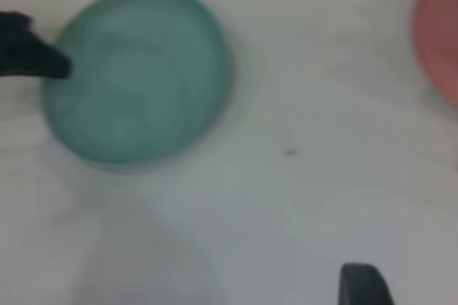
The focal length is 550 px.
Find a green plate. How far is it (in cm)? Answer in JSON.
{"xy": [145, 89], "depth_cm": 55.7}
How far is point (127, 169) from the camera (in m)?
0.54
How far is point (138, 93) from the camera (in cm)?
55.7
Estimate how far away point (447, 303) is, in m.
0.41
